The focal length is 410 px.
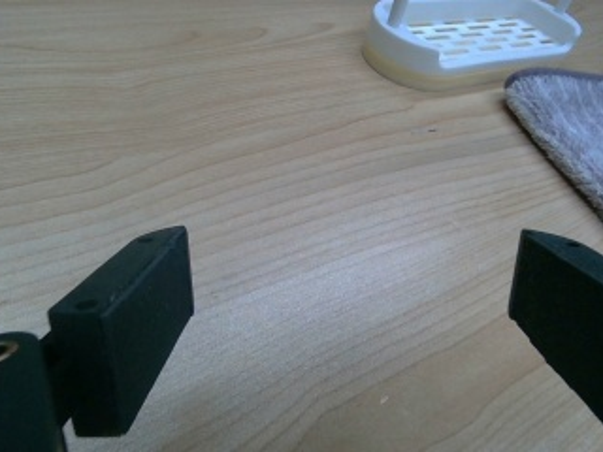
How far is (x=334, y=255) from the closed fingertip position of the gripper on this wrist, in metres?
0.04

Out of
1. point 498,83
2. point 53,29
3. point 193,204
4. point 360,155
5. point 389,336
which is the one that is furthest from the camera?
point 498,83

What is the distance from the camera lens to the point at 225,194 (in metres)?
0.17

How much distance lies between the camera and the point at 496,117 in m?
0.23

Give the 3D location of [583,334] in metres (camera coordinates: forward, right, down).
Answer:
(0.072, 0.051, 0.020)

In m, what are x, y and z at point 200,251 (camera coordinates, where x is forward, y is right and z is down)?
(0.147, -0.036, 0.009)

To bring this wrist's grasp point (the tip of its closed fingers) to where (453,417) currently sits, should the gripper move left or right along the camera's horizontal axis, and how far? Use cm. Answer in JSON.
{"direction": "right", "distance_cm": 3.3}

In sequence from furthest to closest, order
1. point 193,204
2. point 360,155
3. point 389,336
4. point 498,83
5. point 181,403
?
1. point 498,83
2. point 360,155
3. point 193,204
4. point 389,336
5. point 181,403

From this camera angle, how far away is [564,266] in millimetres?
76

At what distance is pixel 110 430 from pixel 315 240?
102mm

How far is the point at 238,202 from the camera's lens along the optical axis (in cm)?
16.3

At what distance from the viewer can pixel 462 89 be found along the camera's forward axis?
0.25 metres

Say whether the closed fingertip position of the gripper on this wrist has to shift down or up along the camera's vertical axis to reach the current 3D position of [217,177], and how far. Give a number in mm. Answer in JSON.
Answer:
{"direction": "up", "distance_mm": 27}

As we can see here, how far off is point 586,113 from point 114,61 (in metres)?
0.26

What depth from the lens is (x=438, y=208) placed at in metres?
0.18

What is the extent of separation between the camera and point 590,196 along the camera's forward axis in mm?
195

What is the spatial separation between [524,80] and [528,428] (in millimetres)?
192

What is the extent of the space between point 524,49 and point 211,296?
0.870 feet

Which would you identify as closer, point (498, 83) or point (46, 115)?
point (46, 115)

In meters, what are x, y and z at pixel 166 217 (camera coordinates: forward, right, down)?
(0.154, -0.050, -0.003)

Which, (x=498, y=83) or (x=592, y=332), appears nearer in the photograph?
(x=592, y=332)

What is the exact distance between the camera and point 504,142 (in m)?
0.22

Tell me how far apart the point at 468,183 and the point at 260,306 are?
0.391 feet

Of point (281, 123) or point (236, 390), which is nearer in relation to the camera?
point (236, 390)

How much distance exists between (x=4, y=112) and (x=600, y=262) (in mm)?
214

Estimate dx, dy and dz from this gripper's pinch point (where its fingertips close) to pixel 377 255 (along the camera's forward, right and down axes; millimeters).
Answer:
(45, 17, 4)

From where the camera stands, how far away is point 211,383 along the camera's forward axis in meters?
0.12
